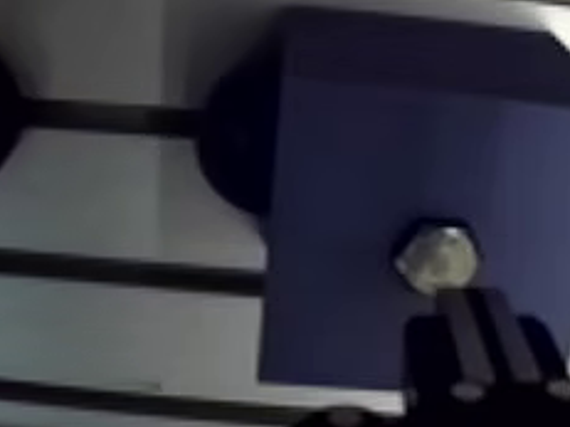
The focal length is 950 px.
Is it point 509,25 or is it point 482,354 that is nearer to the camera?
point 482,354

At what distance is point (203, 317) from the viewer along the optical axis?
0.296m

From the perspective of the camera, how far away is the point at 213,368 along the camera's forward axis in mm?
304

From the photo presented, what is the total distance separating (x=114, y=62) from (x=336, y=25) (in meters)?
0.066

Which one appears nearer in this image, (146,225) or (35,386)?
(146,225)

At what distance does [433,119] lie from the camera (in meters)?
0.194

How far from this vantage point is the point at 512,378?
142 mm

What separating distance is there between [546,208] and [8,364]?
0.189 metres

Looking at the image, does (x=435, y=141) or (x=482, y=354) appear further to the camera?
(x=435, y=141)

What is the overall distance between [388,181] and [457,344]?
0.054m

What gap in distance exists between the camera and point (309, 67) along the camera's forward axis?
0.199 m

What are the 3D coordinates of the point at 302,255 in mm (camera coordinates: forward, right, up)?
(207, 4, -9)

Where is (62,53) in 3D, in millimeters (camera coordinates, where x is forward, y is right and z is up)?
(261, -63, 45)

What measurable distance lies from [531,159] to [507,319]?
0.162ft

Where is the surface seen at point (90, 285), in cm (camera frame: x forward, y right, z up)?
(29.2, -6.1, -2.2)

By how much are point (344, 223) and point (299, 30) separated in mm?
54

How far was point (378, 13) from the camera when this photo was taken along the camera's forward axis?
0.251 meters

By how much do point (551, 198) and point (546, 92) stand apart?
0.023 m

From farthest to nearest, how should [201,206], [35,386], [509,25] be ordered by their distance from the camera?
[35,386]
[201,206]
[509,25]

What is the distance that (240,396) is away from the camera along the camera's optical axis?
0.308 m

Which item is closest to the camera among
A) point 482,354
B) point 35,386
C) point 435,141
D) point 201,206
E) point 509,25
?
point 482,354

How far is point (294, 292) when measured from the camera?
0.691 ft

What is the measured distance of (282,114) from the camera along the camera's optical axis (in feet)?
0.635
